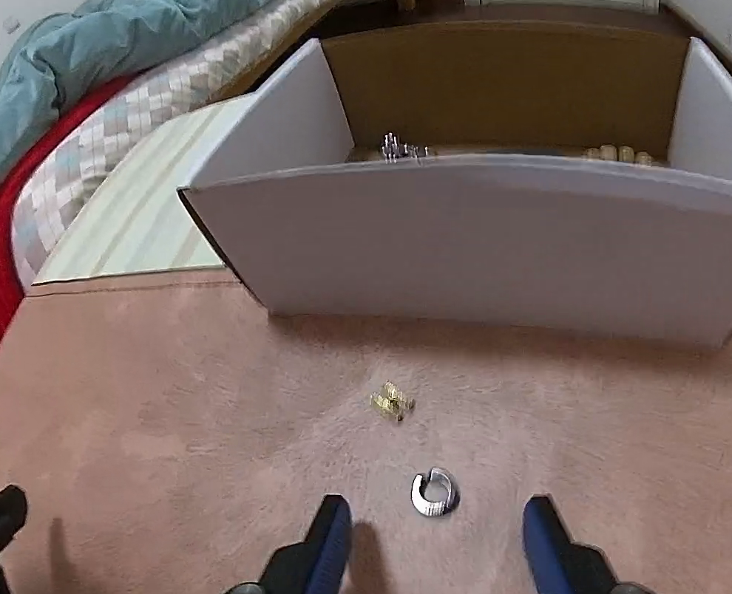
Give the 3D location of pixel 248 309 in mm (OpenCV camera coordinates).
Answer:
(-52, 4, 198)

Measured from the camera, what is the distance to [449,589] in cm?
10.7

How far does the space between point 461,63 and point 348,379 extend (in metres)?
0.154

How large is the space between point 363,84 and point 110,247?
19.6 centimetres

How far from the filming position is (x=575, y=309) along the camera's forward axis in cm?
13.7

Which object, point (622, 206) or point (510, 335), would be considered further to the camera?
point (510, 335)

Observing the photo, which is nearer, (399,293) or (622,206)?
(622,206)

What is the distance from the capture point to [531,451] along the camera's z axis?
0.413 ft

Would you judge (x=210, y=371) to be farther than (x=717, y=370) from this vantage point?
Yes

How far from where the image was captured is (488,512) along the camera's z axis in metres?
0.118

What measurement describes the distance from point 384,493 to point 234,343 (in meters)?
0.094

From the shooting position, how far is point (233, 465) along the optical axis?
152 mm

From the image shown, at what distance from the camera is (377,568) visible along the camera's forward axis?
11.6cm

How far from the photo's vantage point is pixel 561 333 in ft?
0.488

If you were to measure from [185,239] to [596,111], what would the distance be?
228 mm

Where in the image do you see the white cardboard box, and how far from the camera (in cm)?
(497, 237), 12.2 cm

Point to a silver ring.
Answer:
[434, 492]

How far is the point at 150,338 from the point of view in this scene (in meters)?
0.208

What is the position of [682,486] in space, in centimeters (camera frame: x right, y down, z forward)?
(9.4, 5.4, 10.4)
